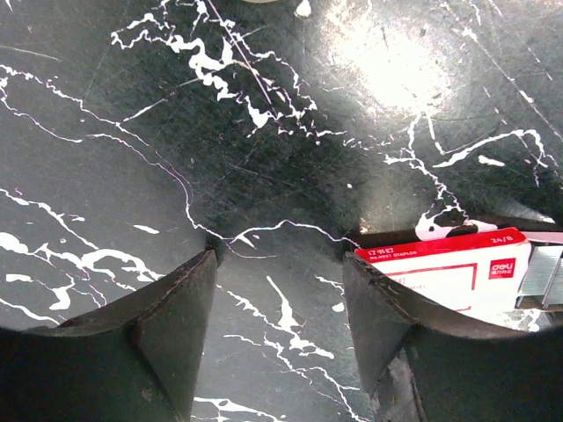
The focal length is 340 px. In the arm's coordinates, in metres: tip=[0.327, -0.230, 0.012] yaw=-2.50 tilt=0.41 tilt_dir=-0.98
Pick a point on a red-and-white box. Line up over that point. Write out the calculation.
Red-and-white box: at (471, 272)
Where the gripper would land: (278, 255)
Offset right in the picture ≈ 0.081 m
Offset up in the picture ≈ 0.000 m
Picture right, in the arm's axes = (cos(yaw), sin(yaw)) = (cos(-2.50), sin(-2.50)) = (-0.801, -0.598)
Picture up, in the arm's axes = (-sin(yaw), cos(yaw)) = (0.598, -0.801)
Move = offset right × picture right + offset up × picture up = 0.081 × (-0.801, -0.598) + 0.000 × (0.598, -0.801) = (-0.065, -0.048) m
Goal = tip + move = (0.327, -0.230) + (-0.065, -0.048) = (0.262, -0.278) m
Distance to move = √((-0.065)² + (-0.048)²) = 0.081 m
Lined up already (within 0.02 m)? 0.081 ≥ 0.02, so no
